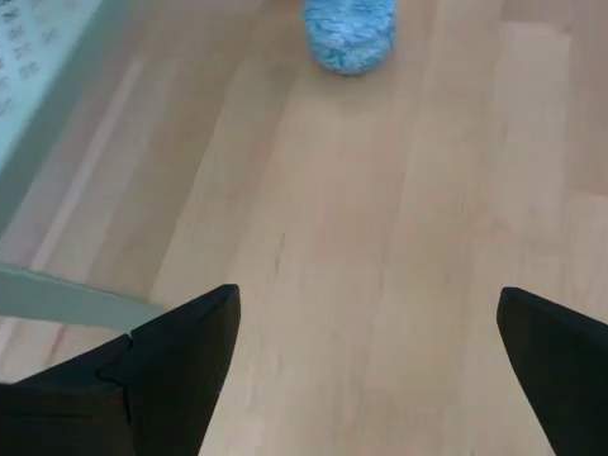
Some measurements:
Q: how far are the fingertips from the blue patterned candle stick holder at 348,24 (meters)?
Around 0.213 m, I'd say.
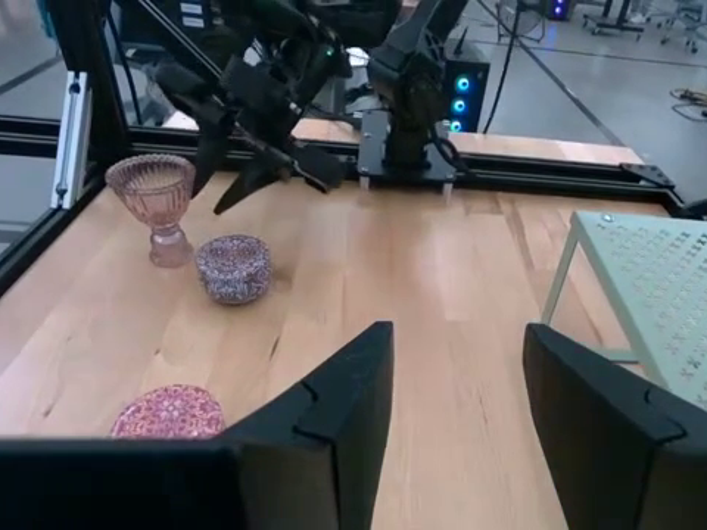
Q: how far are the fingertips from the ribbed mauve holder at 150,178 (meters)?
Around 0.411 m, I'd say.
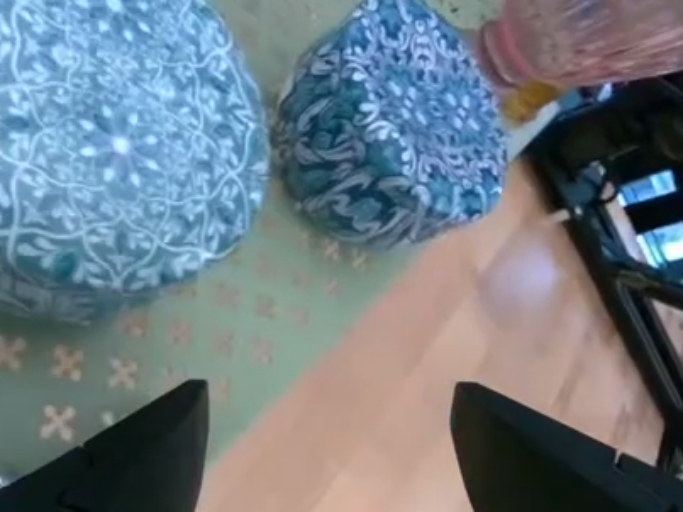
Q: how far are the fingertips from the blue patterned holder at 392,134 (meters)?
Around 0.060 m, I'd say.
